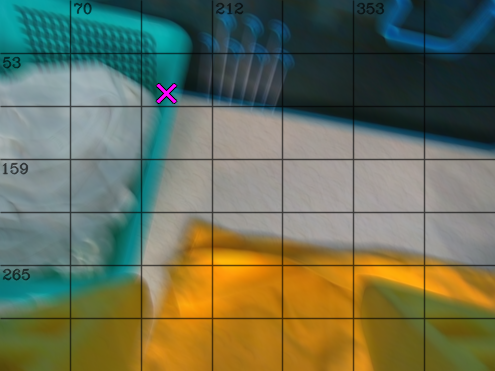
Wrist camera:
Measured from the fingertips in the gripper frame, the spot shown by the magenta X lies 0.09 m left, 0.01 m up and 0.27 m forward.
